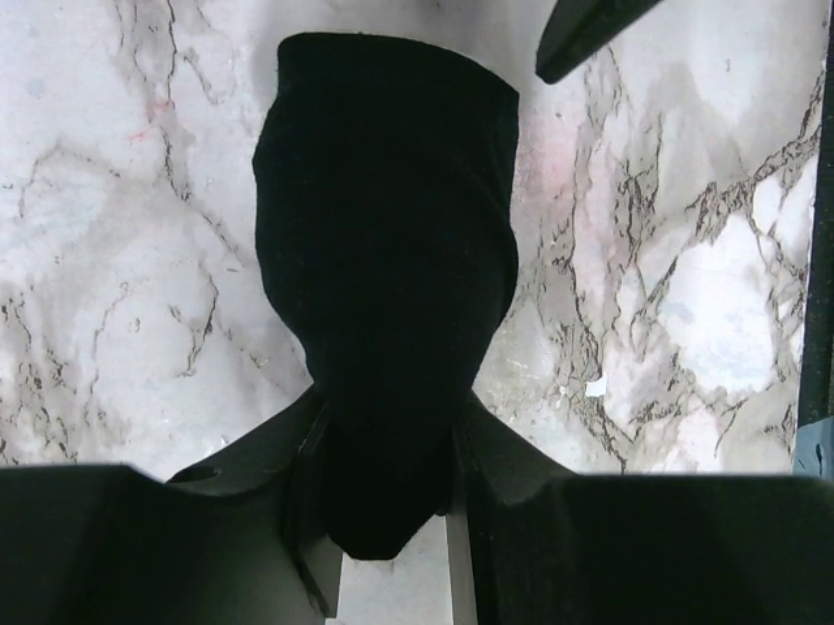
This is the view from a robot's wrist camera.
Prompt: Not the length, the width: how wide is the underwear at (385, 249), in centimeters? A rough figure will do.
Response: roughly 6 cm

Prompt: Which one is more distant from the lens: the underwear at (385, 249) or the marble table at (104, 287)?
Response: The farther one is the marble table.

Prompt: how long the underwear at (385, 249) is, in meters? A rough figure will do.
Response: Roughly 0.11 m.

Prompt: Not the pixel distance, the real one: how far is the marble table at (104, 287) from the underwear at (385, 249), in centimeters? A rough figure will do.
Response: Just about 9 cm.

